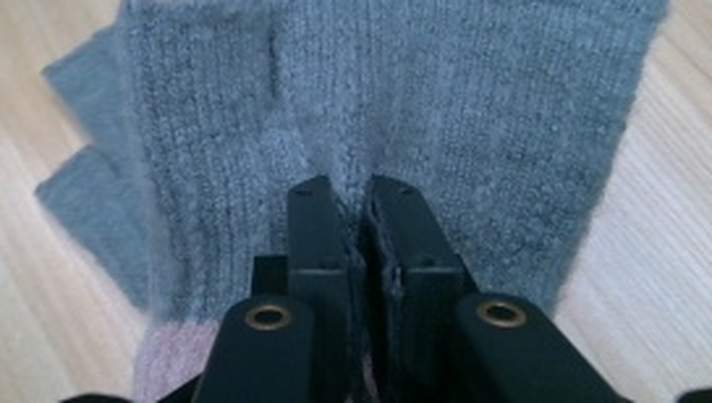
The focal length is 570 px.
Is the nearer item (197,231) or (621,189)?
(197,231)

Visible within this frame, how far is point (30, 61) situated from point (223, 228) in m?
0.143

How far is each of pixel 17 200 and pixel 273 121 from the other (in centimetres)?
12.9

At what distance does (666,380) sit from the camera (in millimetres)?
214

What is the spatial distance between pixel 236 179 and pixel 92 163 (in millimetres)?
92

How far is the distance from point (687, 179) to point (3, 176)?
0.866 ft

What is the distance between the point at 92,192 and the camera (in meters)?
0.202

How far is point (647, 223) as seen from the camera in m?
0.222

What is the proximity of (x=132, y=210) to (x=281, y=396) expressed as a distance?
0.539ft

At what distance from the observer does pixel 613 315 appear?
8.51 inches

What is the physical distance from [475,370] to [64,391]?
18.9 cm

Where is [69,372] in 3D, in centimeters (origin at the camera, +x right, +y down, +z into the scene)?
(-10.7, 6.4, 20.3)

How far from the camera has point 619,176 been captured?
0.736 feet

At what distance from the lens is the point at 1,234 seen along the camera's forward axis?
209mm

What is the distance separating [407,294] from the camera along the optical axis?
7.9cm

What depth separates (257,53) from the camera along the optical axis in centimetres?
14.7

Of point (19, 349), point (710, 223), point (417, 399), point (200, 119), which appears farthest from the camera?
point (710, 223)

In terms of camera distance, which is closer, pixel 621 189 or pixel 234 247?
pixel 234 247

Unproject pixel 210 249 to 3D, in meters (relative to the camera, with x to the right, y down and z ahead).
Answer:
(-0.038, 0.013, 0.144)

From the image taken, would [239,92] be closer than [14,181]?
Yes

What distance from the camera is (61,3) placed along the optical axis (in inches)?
8.87

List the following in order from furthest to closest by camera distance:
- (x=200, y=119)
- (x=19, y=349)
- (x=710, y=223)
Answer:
(x=710, y=223), (x=19, y=349), (x=200, y=119)

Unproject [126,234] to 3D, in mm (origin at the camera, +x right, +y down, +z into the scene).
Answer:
(-84, 12, 201)
